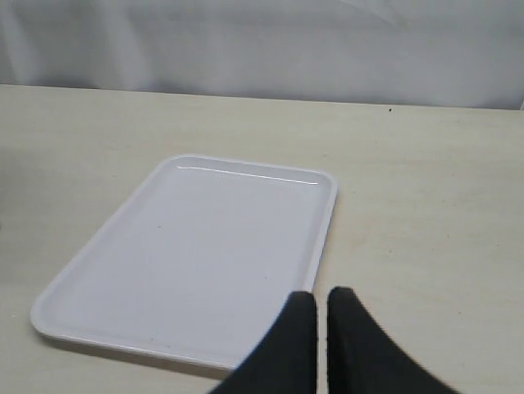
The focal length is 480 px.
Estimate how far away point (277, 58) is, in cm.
66.5
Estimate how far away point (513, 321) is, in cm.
35.9
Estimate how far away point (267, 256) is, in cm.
41.4
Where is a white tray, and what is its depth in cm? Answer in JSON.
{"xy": [189, 275], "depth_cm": 39.3}
